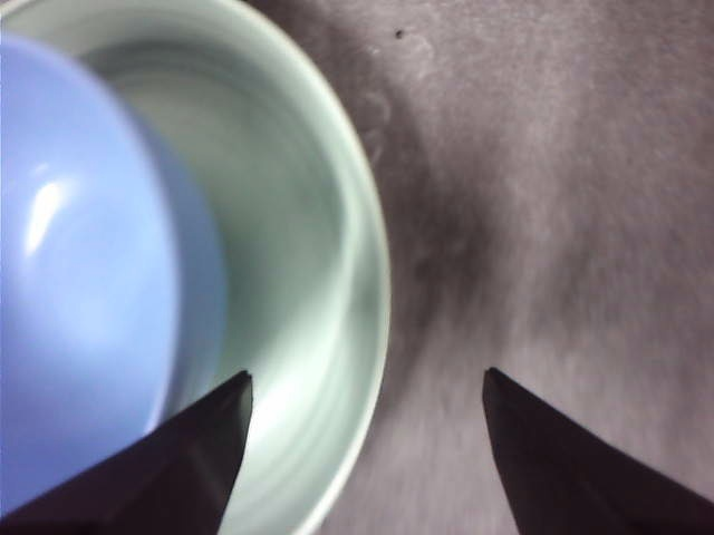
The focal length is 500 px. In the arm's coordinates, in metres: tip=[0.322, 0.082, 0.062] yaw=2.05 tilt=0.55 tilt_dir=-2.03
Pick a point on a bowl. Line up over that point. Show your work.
Bowl: at (79, 255)
Where the gripper would land: (410, 366)
Gap right in the image ≈ -0.118 m
Gap up in the image ≈ 0.037 m
Image right, in the arm's axes = (cos(yaw), sin(yaw)) = (cos(2.05), sin(2.05)) = (-0.461, 0.887)
Image up, in the arm's axes = (-sin(yaw), cos(yaw)) = (-0.887, -0.461)
Move = gap right · image right + gap up · image up = -0.118 · (-0.461, 0.887) + 0.037 · (-0.887, -0.461) = (0.022, -0.122) m
Target = tip + move = (0.322, 0.082) + (0.022, -0.122) = (0.344, -0.040) m
Distance to move = √(0.022² + (-0.122)²) = 0.124 m
Lined up before moving (within 0.02 m)? 0.124 ≥ 0.02, so no
